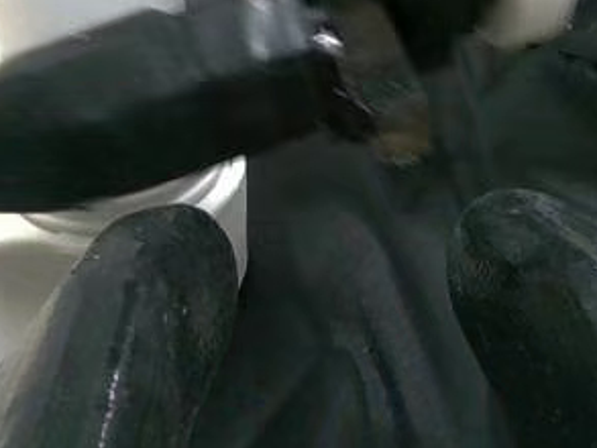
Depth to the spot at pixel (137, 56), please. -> Approximately 12.1cm.
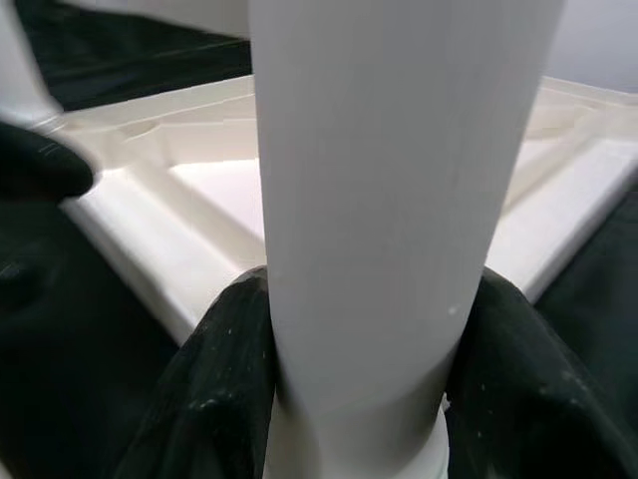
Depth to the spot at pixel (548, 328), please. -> Approximately 6.4cm.
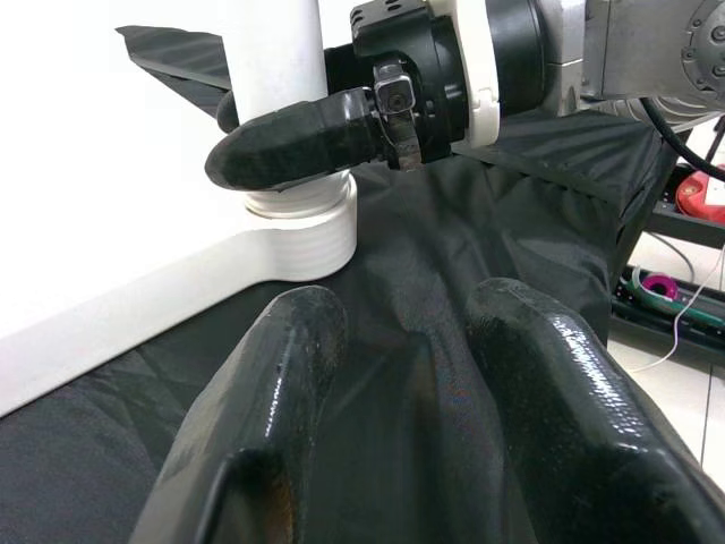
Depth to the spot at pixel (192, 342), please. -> Approximately 19.0cm.
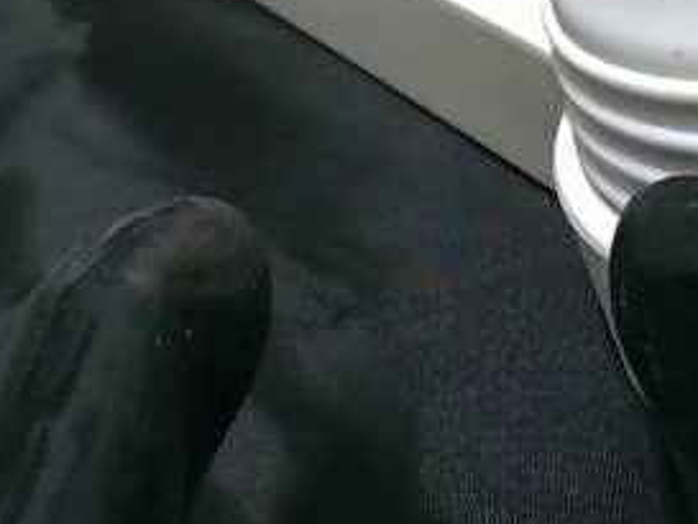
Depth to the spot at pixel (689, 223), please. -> Approximately 8.5cm.
